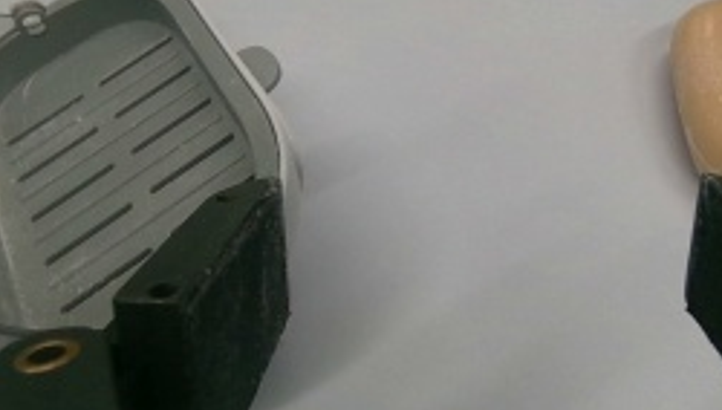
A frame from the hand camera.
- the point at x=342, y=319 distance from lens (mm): 181
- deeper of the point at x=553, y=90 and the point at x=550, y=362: point at x=553, y=90
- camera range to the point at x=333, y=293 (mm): 186
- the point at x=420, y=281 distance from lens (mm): 185
